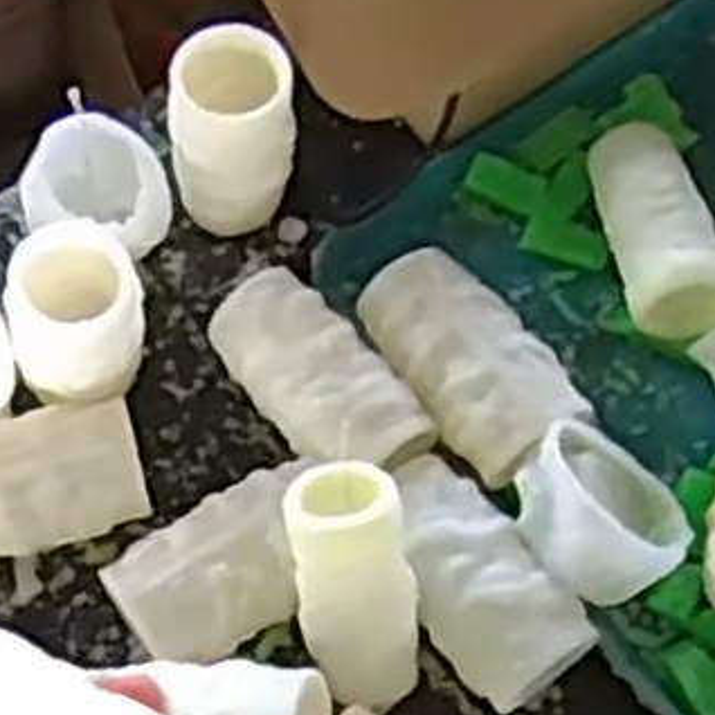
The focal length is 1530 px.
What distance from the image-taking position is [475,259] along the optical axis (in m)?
0.83

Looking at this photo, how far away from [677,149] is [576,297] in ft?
0.32

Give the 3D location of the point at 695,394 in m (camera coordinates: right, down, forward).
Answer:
(0.170, 0.019, 0.793)

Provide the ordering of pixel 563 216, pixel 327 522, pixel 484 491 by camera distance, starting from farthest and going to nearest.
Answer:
pixel 563 216
pixel 484 491
pixel 327 522

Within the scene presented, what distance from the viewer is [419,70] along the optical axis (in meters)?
0.81

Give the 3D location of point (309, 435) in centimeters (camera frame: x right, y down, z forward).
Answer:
(-2.4, 3.8, 75.1)

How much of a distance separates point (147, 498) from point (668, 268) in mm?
280

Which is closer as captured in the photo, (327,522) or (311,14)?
(327,522)

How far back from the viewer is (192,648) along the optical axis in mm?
708

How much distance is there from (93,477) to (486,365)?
19.6 centimetres

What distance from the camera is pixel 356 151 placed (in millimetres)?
857

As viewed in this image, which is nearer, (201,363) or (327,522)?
(327,522)

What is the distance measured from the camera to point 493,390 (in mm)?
742

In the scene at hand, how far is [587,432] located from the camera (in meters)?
0.75

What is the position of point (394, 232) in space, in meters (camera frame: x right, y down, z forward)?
(0.020, -0.068, 0.842)

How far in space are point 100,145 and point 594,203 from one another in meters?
0.26

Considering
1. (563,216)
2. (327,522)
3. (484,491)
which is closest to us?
(327,522)

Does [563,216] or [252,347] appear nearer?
[252,347]

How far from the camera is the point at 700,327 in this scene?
2.519 ft

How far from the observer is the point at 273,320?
74.9 cm

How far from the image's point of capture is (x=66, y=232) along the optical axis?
704mm

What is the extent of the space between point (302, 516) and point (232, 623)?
2.98 inches

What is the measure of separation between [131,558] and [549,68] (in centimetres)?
34.8
